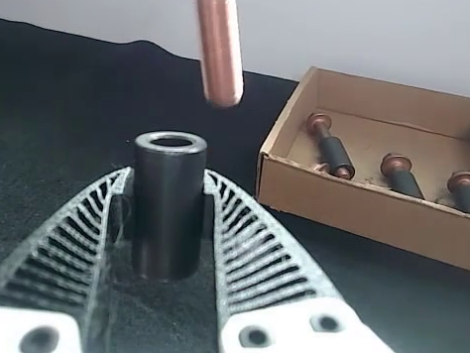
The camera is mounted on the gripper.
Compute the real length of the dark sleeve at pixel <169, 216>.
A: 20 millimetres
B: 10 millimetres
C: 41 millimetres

C

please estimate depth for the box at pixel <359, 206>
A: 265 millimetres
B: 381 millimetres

A

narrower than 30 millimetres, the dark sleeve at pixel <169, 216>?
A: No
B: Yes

B

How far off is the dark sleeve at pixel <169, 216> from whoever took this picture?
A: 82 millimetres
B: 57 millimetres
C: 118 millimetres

C

